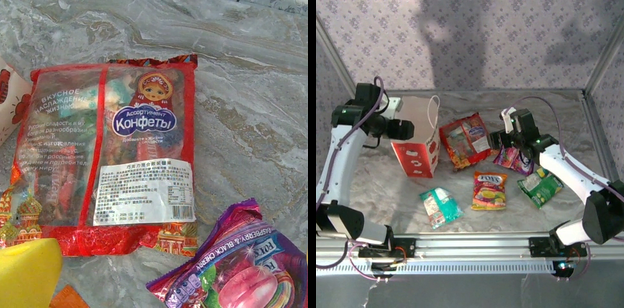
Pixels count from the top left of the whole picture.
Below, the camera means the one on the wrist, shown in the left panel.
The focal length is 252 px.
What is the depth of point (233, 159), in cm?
29.2
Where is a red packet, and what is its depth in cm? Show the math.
Pixel: (105, 154)
Endpoints: (14, 155), (193, 155)
Apparent span = 193 - 14 = 179 px
Physical span: about 18.8 cm
Depth = focal length * physical span / apparent span = 252 * 18.8 / 179 = 26.5 cm
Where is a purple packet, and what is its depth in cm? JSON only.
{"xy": [242, 272], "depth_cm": 20.7}
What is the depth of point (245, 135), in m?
0.304
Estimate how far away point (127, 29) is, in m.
0.382
